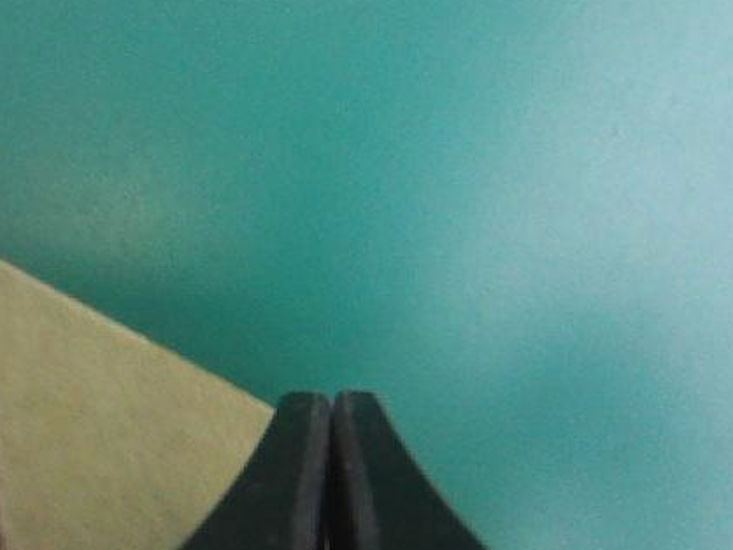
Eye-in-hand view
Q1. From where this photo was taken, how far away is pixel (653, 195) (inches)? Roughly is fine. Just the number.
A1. 10

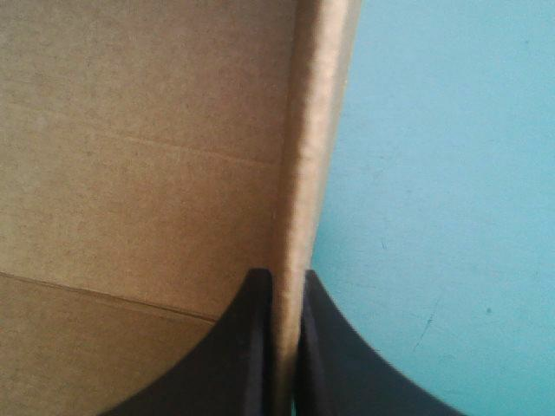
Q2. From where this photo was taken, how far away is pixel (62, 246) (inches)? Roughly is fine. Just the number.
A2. 8

